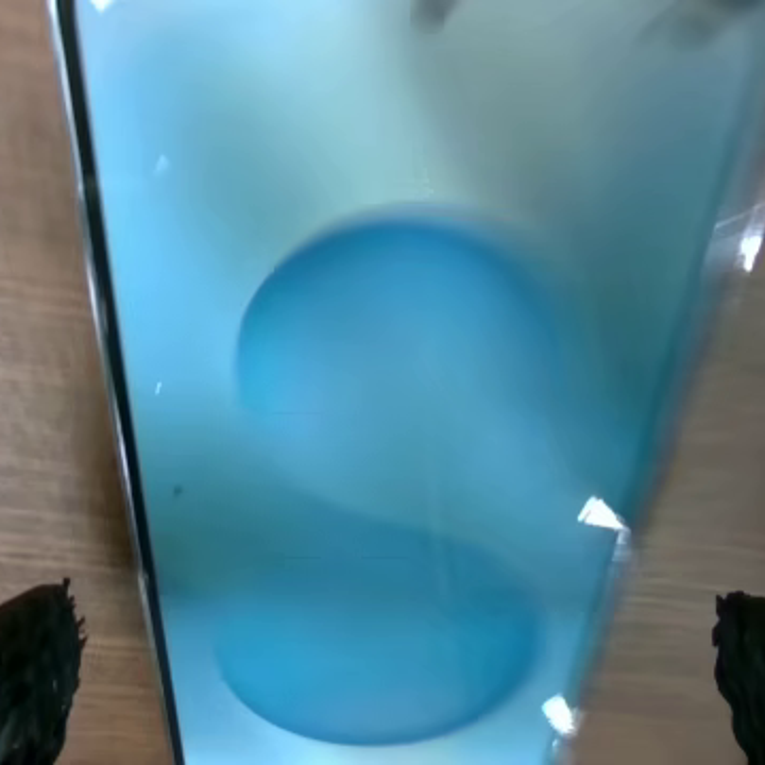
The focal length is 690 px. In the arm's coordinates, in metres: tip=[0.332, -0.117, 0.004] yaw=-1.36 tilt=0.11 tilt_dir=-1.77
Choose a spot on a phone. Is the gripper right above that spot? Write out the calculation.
Phone: at (421, 198)
Going straight down, the gripper lands at: (398, 578)
Error right in the picture ≈ 0.002 m
Error up in the picture ≈ 0.056 m
Picture right, in the arm's axes = (cos(yaw), sin(yaw)) = (cos(-1.36), sin(-1.36)) = (0.209, -0.978)
Picture up, in the arm's axes = (-sin(yaw), cos(yaw)) = (0.978, 0.209)
Move = error right × picture right + error up × picture up = 0.002 × (0.209, -0.978) + 0.056 × (0.978, 0.209) = (0.055, 0.010) m
New position = tip + move = (0.332, -0.117) + (0.055, 0.010) = (0.387, -0.107) m
Length of the move = √(0.055² + 0.010²) = 0.056 m
Lined up (within 0.02 m)? 0.056 ≥ 0.02, so no
